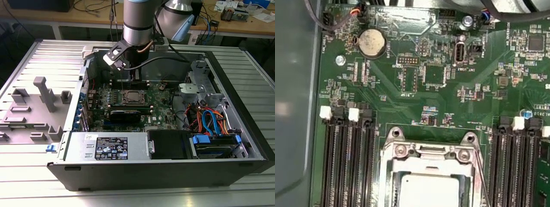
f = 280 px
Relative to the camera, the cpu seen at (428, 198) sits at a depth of 20cm.
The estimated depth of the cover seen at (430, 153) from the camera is 21cm.
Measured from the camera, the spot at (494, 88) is 21cm away.
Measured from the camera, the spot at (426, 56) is 21cm away.
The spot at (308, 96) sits 21cm from the camera.
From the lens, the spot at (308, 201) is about 22cm away.
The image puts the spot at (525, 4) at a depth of 22cm.
